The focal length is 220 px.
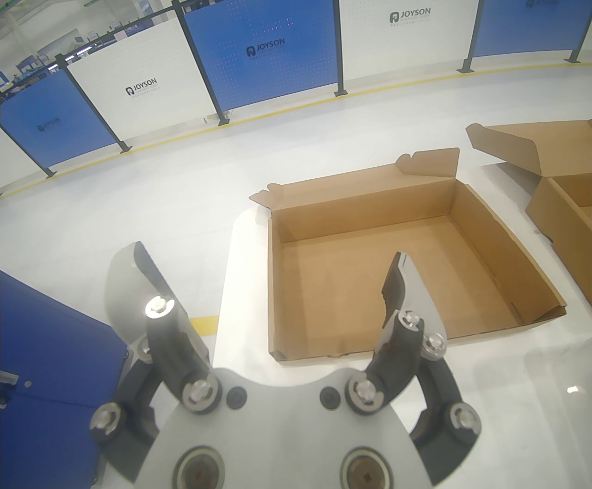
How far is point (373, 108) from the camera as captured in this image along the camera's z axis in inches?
92.73

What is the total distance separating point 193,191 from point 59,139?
2.894 m

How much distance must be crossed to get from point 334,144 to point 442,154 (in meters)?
1.835

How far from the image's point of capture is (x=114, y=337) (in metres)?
0.987

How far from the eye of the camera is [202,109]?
291.7cm

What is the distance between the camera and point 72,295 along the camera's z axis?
152.6 cm

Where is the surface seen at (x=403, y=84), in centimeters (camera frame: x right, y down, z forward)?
(143.4, -198.5, 263.3)

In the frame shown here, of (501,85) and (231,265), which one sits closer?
(231,265)

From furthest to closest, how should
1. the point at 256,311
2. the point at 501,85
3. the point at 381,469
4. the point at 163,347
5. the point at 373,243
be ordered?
the point at 501,85 > the point at 373,243 > the point at 256,311 > the point at 163,347 > the point at 381,469

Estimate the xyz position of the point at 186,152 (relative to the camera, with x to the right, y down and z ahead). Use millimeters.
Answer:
(-1228, -1111, 2643)

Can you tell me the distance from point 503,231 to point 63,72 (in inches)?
167.54

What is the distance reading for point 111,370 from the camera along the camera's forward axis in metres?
0.943

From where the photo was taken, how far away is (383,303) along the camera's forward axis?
1.018 ft

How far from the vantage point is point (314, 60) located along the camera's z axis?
250.6 centimetres

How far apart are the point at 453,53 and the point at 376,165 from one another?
7.163 ft

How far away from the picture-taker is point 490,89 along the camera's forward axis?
215.6 cm

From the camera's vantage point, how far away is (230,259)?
0.416 meters

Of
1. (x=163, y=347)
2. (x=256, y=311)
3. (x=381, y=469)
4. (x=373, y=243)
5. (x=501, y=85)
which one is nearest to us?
(x=381, y=469)

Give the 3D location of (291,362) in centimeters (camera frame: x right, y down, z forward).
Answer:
(0.5, 14.8, 27.4)

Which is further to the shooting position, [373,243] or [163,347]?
[373,243]

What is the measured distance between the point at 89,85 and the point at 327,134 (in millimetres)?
3068

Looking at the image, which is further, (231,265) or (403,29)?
(403,29)

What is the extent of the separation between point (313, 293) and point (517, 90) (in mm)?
3405
